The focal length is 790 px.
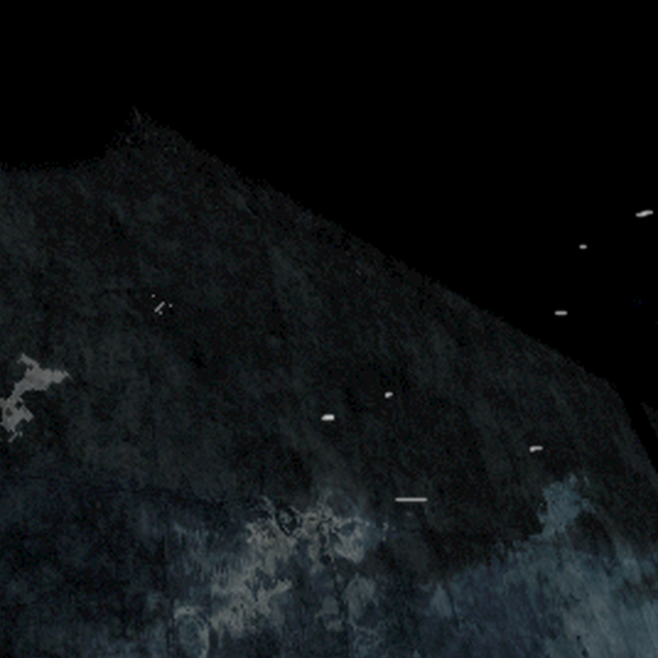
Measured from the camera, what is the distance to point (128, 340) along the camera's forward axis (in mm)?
4297

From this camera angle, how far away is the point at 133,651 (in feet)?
11.4

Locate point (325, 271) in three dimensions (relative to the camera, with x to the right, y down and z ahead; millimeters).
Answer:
(-22, -498, 6455)

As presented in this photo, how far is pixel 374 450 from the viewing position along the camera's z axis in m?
5.75

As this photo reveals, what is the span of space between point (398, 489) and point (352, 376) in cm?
88

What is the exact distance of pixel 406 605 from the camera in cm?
519

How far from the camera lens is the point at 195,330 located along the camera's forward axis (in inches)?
188

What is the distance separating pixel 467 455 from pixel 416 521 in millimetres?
1335

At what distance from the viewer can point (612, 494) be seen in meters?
9.49

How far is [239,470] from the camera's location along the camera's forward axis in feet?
14.8

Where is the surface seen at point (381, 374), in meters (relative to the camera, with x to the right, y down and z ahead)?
(0.43, 0.34, 6.38)

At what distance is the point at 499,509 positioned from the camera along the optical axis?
22.7 feet

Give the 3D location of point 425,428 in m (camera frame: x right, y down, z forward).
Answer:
(0.80, 0.78, 6.54)

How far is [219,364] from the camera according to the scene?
481 cm
